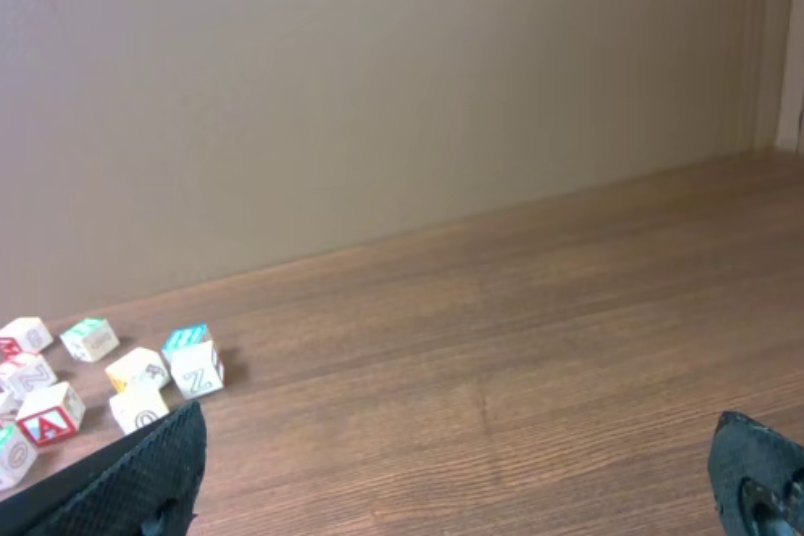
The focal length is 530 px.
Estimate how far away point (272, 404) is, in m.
0.39
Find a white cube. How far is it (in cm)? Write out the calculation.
Position in the image: (87, 339)
Opposite edges: (78, 322), (101, 356)
Size in pixels = √((101 - 78)² + (356 - 322)²) = 41 px
Physical size ≈ 3.9 cm
Distance = focal length × physical size / size in pixels = 530 × 3.9 / 41 = 50.4 cm
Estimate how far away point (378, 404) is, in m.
0.38
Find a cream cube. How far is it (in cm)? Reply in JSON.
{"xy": [23, 373], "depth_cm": 45.1}
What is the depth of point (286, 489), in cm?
32.1
